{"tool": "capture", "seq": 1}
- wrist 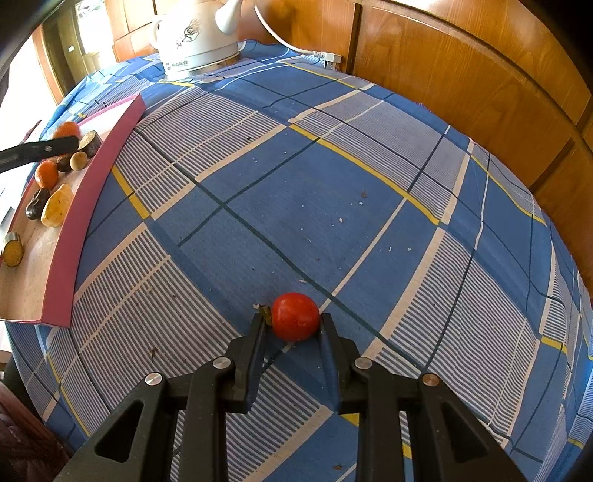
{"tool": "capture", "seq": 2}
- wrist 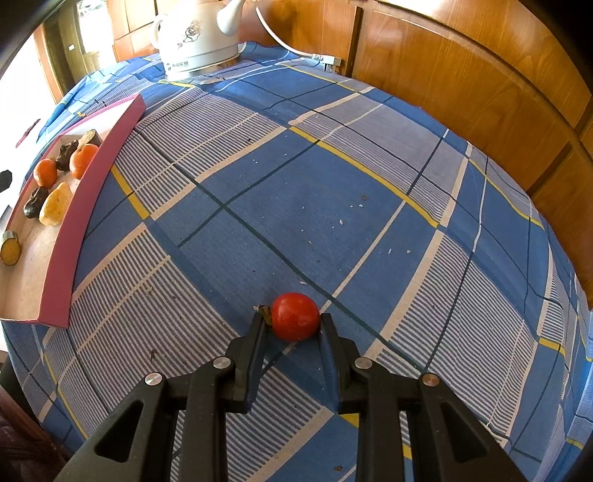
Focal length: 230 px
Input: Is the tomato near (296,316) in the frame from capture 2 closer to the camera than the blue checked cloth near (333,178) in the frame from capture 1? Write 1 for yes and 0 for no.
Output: 1
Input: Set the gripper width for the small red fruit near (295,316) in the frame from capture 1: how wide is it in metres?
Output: 0.024
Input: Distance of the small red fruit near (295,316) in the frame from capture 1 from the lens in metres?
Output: 0.109
